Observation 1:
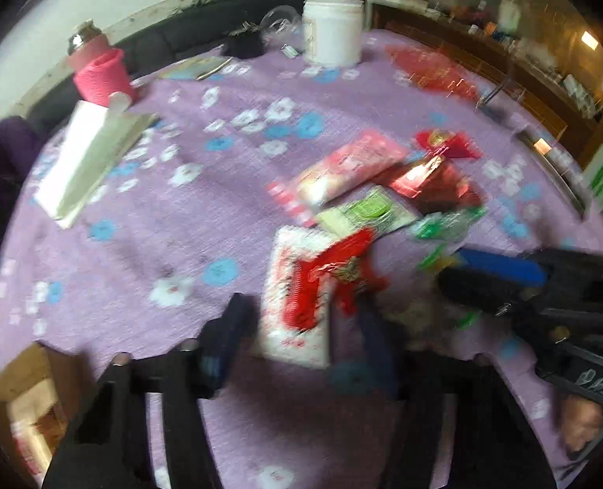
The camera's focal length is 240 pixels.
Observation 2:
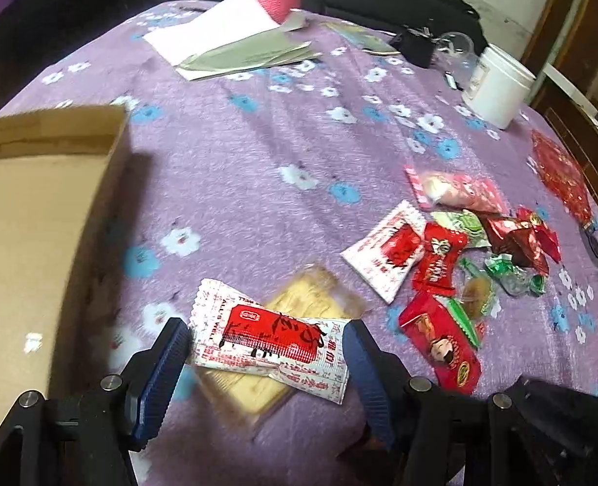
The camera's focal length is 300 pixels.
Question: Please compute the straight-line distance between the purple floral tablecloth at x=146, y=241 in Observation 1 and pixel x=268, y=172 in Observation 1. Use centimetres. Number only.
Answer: 10.0

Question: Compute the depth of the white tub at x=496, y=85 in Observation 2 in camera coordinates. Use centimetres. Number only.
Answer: 30.4

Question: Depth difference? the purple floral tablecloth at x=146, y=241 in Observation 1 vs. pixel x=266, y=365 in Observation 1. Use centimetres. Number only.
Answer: 3.2

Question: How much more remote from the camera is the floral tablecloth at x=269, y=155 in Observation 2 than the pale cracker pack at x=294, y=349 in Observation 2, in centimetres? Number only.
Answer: 8.3

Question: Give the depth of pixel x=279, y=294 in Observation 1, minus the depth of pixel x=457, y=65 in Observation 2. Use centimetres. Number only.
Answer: -31.7

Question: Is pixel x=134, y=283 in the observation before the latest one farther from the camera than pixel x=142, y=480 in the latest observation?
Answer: yes

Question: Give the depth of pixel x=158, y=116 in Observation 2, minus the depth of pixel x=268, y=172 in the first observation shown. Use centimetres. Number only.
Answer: 4.4

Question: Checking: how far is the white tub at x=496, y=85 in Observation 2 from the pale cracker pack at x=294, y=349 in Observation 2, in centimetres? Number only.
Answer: 42.2

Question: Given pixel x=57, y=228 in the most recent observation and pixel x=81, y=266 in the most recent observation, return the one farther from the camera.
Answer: pixel x=57, y=228 in the most recent observation

